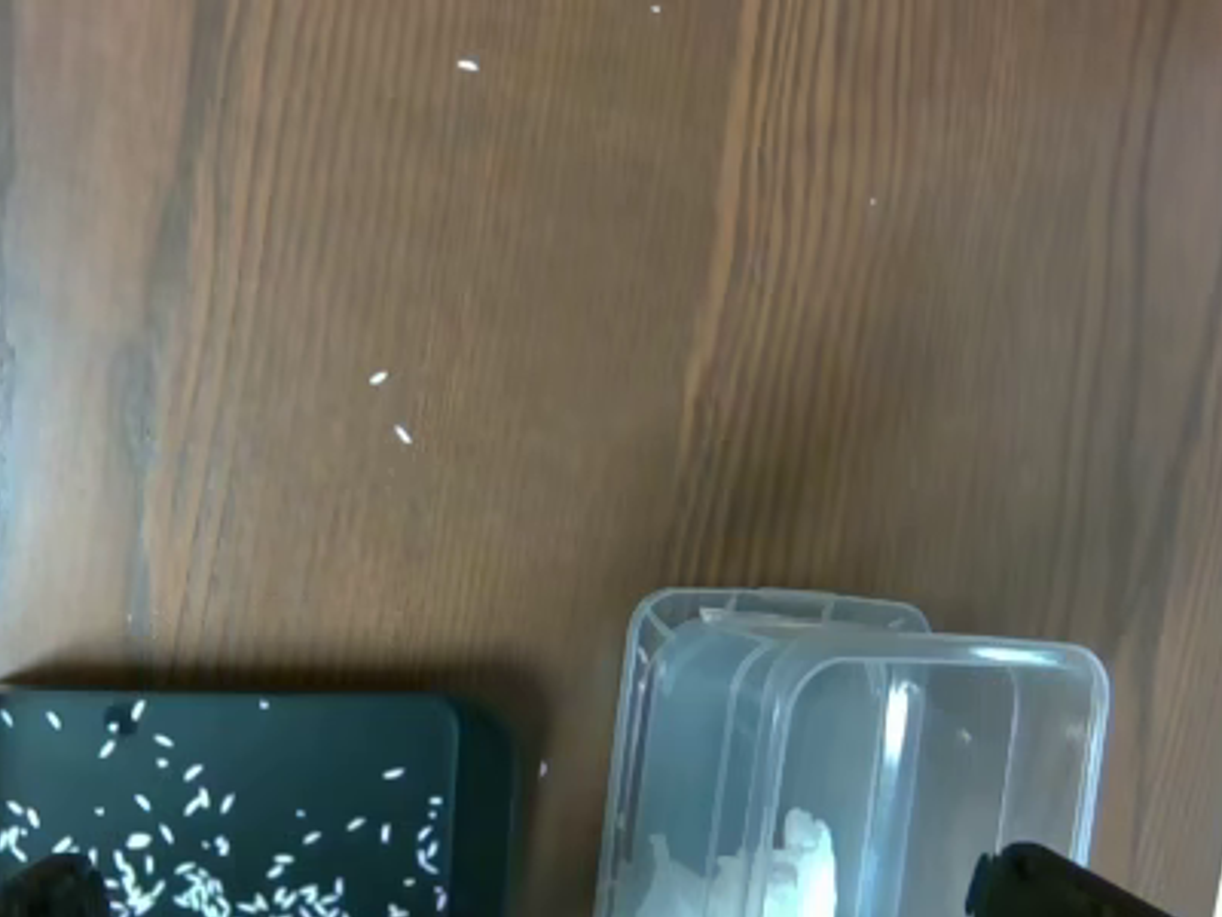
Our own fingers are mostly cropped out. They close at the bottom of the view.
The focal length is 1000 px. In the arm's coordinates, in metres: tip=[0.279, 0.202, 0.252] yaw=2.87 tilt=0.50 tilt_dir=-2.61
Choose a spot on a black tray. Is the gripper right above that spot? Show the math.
Black tray: pixel (294, 750)
Spot straight below the gripper: (260, 569)
Error right in the picture ≈ 0.010 m
Error up in the picture ≈ -0.064 m
Picture right, in the arm's axes = (cos(yaw), sin(yaw)) = (cos(2.87), sin(2.87)) = (-0.963, 0.268)
Picture up, in the arm's axes = (-sin(yaw), cos(yaw)) = (-0.268, -0.963)
Move = error right × picture right + error up × picture up = 0.010 × (-0.963, 0.268) + (-0.064) × (-0.268, -0.963) = (0.008, 0.064) m
Target = tip + move = (0.279, 0.202) + (0.008, 0.064) = (0.287, 0.266) m
Length of the move = √(0.008² + 0.064²) = 0.064 m
Lined up (within 0.02 m)? 0.064 ≥ 0.02, so no
